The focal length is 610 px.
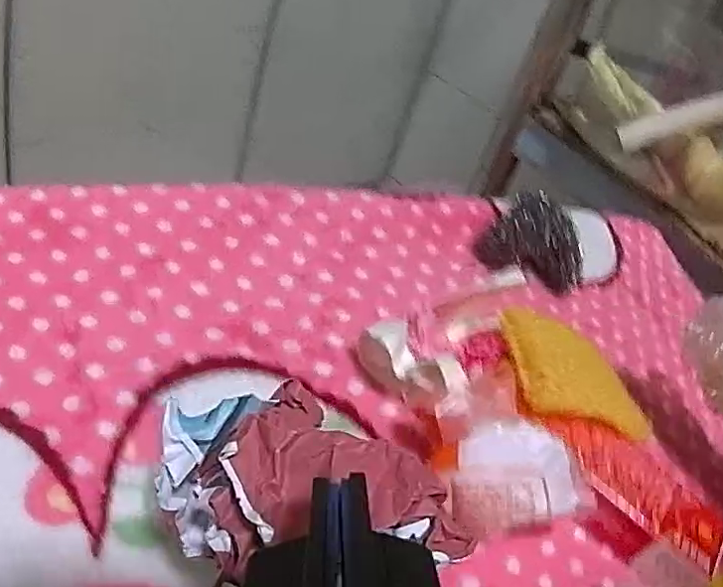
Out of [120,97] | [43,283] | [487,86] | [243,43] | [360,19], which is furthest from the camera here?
[487,86]

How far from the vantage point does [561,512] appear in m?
0.198

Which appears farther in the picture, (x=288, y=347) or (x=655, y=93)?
(x=655, y=93)

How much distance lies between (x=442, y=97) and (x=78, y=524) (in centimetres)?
109.7

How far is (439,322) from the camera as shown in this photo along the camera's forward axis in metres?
0.267

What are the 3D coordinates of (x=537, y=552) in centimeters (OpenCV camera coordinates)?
(7.3, 10.4, 22.7)

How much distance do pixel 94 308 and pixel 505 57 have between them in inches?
37.55

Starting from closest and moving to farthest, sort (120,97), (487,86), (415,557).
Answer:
1. (415,557)
2. (120,97)
3. (487,86)

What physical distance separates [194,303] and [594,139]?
1.338 ft

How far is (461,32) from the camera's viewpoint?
3.511 feet

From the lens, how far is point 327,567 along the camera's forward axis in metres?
0.092

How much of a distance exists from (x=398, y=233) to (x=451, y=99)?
86.3cm

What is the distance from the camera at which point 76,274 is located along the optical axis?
0.259m

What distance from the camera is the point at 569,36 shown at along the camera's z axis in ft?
1.693

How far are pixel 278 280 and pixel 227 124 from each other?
721 millimetres

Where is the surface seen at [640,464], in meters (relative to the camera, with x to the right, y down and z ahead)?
(0.126, 0.074, 0.248)

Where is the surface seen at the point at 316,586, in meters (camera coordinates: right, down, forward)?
(-0.007, 0.045, 0.086)

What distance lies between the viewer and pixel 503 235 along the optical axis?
0.351m

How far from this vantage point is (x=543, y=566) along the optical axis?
22.2 centimetres

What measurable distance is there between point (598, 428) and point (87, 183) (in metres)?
0.811

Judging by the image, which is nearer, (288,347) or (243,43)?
(288,347)

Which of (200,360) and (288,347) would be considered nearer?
(200,360)

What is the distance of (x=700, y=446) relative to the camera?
308mm
